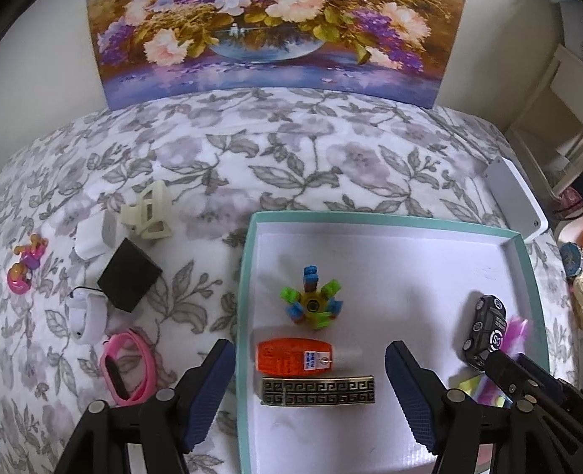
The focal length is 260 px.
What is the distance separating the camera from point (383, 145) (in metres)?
0.293

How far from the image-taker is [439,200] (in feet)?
0.847

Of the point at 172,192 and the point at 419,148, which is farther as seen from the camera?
the point at 419,148

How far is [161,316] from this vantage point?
0.624ft

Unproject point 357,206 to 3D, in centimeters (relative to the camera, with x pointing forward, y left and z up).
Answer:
(24.6, -6.3, 3.0)

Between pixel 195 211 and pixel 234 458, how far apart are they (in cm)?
22.0

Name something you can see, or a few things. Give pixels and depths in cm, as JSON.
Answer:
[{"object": "teal-rimmed tray", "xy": [245, 297], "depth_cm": 17.6}, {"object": "patterned brass bar", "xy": [318, 391], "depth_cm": 14.9}]

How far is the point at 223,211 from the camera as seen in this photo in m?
0.239

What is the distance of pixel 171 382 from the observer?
0.164 meters

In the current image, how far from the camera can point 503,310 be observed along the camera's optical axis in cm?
17.2

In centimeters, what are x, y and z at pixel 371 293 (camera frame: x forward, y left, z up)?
(20.0, -6.6, -4.5)

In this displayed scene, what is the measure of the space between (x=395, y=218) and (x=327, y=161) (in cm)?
10.7

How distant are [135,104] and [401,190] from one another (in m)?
0.460

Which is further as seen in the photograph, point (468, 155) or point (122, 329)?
point (468, 155)

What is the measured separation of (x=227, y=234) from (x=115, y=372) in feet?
0.529

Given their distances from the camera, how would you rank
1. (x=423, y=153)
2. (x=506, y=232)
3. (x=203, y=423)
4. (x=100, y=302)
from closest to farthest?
1. (x=203, y=423)
2. (x=100, y=302)
3. (x=506, y=232)
4. (x=423, y=153)

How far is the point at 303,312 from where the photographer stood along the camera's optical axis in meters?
0.167

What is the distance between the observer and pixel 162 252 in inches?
8.63
